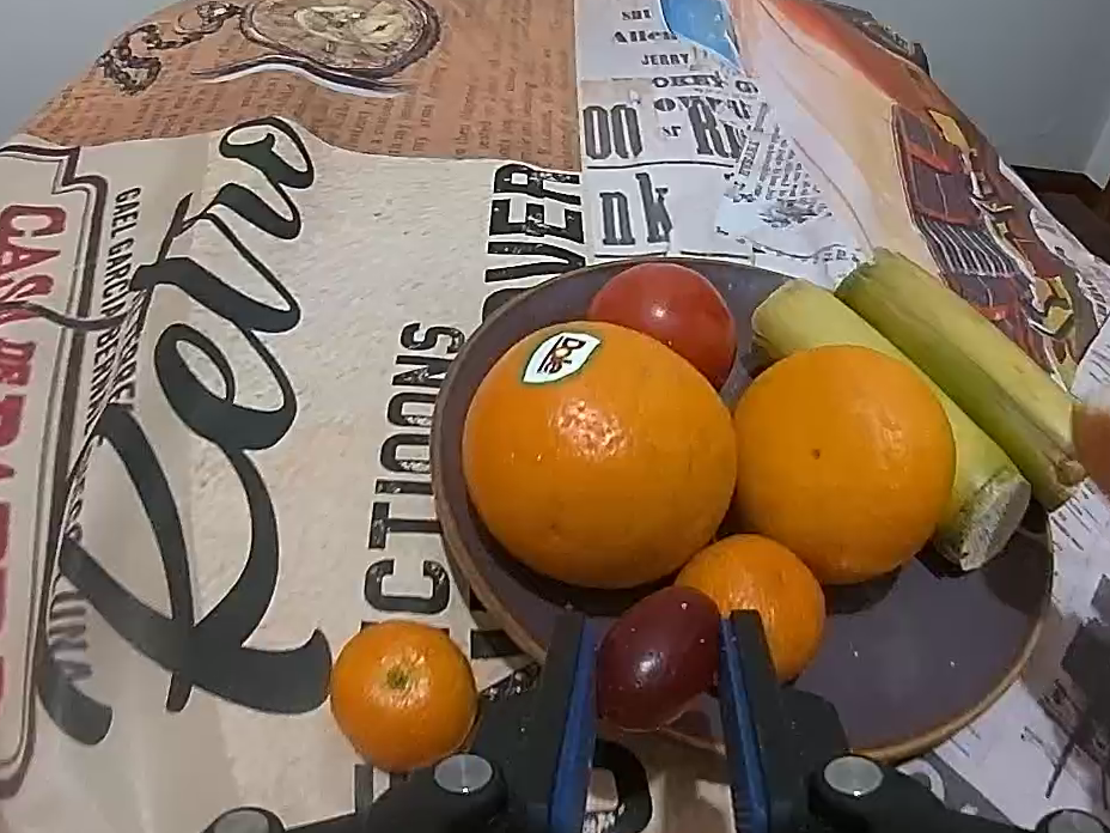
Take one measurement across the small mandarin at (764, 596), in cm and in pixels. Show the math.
Physical size ≈ 3.4 cm
Opposite edges: (709, 548), (819, 644)
Apparent size = √((819 - 709)² + (644 - 548)²) = 146 px
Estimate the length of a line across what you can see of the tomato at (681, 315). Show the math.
Physical size ≈ 4.3 cm
Opposite edges: (612, 278), (737, 346)
Apparent size = √((737 - 612)² + (346 - 278)²) = 142 px
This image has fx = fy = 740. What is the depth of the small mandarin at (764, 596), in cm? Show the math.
Depth = focal length × physical size / apparent size = 740 × 3.4 / 146 = 17.2 cm
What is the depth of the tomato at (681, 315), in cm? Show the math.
Depth = focal length × physical size / apparent size = 740 × 4.3 / 142 = 22.4 cm
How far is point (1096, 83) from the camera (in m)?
1.655
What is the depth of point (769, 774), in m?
0.079
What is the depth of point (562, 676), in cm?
10.1
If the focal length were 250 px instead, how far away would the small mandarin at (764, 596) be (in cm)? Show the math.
Depth = focal length × physical size / apparent size = 250 × 3.4 / 146 = 5.8 cm
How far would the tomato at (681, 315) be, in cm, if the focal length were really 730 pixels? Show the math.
Depth = focal length × physical size / apparent size = 730 × 4.3 / 142 = 22.1 cm
